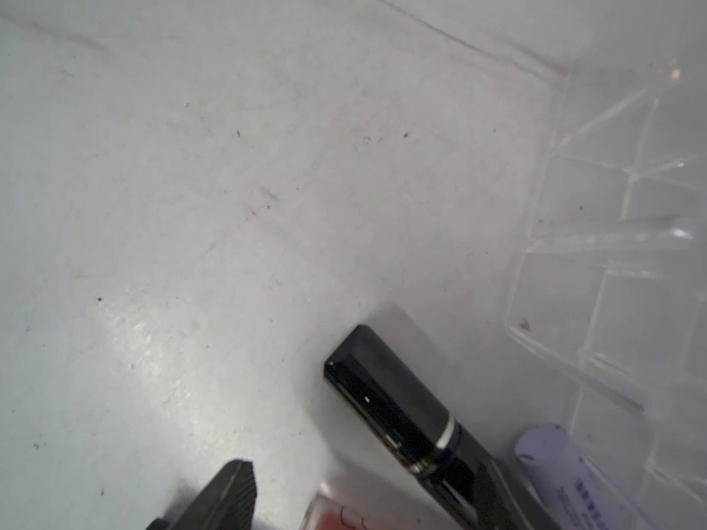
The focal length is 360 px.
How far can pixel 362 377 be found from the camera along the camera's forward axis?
103 mm

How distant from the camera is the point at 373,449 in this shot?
0.396ft

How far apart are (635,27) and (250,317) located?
14.9 cm

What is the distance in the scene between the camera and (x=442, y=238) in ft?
0.382

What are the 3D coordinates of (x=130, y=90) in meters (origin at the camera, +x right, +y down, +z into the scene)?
(-0.074, -0.054, 0.123)

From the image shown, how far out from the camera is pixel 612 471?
11.4 cm

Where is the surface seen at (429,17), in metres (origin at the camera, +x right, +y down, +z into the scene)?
(0.024, -0.073, 0.115)

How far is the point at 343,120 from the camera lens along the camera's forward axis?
0.387ft

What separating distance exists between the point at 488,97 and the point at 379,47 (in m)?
0.038

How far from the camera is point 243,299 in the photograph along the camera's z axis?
12.2 centimetres

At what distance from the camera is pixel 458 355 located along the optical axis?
117 millimetres

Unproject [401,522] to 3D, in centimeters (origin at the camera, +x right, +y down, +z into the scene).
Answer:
(1.6, 8.1, 12.1)

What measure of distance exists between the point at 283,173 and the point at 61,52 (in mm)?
84

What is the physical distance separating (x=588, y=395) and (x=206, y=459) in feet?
0.424

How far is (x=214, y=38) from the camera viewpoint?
121mm

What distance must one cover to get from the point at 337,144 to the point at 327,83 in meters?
0.018

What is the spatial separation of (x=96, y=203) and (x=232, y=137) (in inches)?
2.00

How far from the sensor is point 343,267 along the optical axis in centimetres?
11.9
